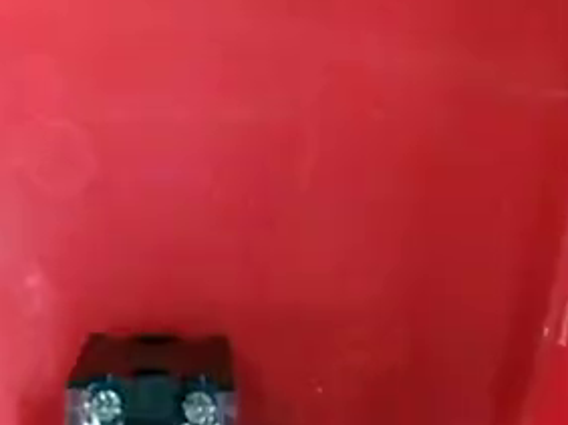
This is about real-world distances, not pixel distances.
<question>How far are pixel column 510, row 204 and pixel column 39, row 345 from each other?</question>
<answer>103 millimeters</answer>
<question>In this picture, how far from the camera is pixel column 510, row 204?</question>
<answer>170 millimeters</answer>
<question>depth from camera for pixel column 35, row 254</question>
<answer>160 millimeters</answer>
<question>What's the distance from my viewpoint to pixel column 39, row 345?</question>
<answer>162 millimeters</answer>
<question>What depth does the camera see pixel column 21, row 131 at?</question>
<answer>157 millimeters</answer>
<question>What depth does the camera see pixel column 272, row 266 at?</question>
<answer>166 millimeters</answer>
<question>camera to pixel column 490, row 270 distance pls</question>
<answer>170 millimeters</answer>
